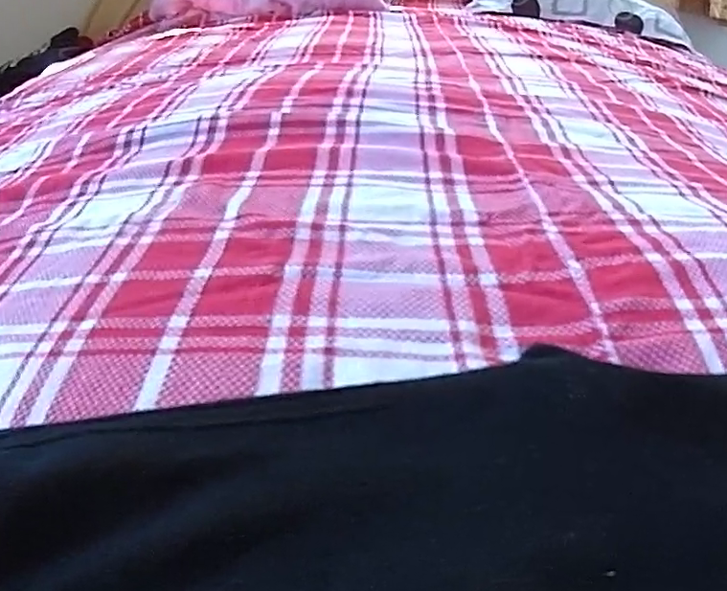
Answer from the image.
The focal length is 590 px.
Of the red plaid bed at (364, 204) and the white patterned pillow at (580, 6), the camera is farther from the white patterned pillow.
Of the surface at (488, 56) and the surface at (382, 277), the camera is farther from the surface at (488, 56).
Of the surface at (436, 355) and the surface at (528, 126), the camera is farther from the surface at (528, 126).
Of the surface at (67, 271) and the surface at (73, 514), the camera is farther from the surface at (67, 271).
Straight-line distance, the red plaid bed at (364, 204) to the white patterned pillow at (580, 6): 51.3 in.
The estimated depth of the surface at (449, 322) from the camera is 8.6 in.
